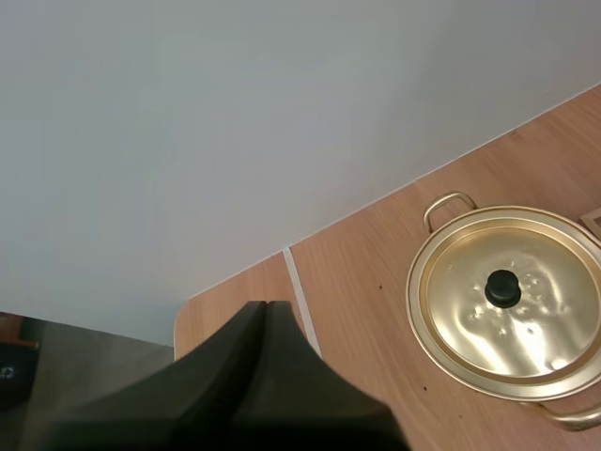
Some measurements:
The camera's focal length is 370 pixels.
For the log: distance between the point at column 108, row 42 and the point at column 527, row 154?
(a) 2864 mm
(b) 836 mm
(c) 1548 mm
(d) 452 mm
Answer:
d
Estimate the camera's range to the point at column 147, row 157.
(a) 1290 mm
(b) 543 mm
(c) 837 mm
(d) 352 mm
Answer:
d
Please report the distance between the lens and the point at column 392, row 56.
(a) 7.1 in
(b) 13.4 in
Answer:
b
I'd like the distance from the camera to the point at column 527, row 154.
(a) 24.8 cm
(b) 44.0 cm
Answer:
b
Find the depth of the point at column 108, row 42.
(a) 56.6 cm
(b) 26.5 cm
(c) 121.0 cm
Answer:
b
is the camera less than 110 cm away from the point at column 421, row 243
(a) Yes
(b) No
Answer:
a
